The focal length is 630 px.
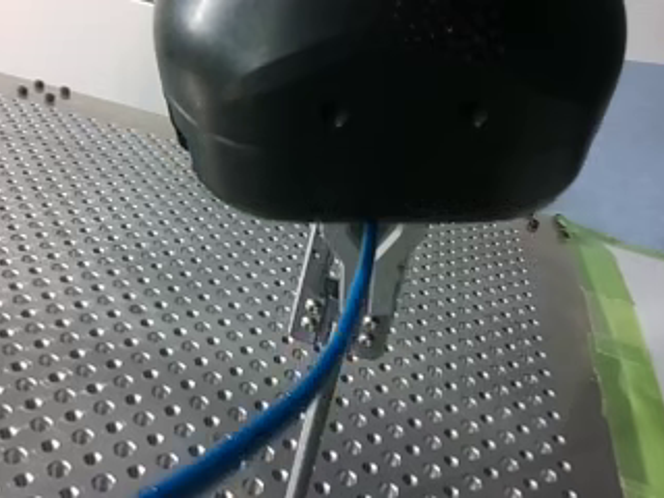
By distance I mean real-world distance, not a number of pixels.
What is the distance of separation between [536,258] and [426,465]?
293 mm

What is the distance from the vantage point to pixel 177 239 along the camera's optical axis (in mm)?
455

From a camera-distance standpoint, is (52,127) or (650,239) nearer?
(52,127)

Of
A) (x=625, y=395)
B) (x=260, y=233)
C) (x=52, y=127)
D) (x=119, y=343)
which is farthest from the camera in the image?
(x=52, y=127)

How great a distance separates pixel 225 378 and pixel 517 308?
0.783ft

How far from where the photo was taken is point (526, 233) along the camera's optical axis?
1.971ft

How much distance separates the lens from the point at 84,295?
0.373m

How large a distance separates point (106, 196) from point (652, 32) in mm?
1002

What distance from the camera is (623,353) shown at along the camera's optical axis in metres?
0.443

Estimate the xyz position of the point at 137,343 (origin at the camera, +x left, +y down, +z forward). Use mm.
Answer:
(108, 53, 348)

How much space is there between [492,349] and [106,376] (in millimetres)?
242

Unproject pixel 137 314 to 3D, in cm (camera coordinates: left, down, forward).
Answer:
(11.4, 3.8, 36.8)

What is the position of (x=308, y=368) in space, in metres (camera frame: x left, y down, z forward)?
(0.014, 0.068, 0.359)

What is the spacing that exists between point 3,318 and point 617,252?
531mm

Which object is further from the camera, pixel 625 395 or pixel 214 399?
pixel 625 395

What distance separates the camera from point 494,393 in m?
0.372

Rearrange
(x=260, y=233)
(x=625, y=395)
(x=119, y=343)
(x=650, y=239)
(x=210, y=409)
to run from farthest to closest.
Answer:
(x=650, y=239), (x=260, y=233), (x=625, y=395), (x=119, y=343), (x=210, y=409)

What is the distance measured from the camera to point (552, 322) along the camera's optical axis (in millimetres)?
462

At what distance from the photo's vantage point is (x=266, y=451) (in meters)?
0.298

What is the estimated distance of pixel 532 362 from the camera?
41.1 centimetres

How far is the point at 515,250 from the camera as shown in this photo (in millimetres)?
560

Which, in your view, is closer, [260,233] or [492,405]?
[492,405]

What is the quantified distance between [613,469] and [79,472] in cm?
26.7
